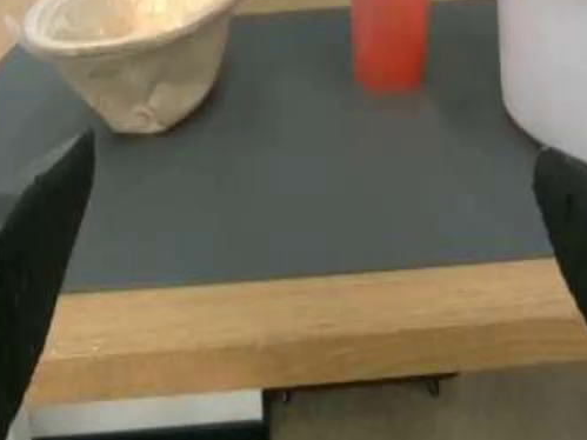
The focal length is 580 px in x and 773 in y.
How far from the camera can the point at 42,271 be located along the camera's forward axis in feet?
0.340

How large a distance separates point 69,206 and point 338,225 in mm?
209

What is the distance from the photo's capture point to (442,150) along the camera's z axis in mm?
365

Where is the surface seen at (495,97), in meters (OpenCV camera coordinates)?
(0.148, -0.068, 0.422)

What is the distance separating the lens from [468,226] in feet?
0.993

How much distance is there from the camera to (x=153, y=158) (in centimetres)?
37.7

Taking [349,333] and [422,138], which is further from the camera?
[422,138]

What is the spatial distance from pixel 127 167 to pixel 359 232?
0.161 metres

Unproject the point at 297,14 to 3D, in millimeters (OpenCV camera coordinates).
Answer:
(4, -167, 613)

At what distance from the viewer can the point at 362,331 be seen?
0.251 metres

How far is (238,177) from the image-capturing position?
354 millimetres

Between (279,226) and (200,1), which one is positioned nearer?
(279,226)

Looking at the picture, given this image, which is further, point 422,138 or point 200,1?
point 200,1

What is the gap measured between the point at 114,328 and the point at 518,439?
3.798 feet

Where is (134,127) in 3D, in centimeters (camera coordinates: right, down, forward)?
(-11.1, -4.8, 39.4)

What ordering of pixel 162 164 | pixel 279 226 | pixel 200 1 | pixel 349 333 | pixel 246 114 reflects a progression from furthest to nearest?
pixel 200 1 → pixel 246 114 → pixel 162 164 → pixel 279 226 → pixel 349 333

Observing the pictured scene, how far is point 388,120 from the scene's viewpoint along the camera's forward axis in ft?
1.319

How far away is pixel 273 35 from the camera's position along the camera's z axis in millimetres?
559

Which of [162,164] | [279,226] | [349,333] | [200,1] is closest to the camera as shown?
[349,333]

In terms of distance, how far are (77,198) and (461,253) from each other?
212 millimetres

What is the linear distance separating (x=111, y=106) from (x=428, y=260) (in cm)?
22.0

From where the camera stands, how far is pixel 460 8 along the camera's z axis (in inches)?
23.20

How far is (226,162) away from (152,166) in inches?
1.92
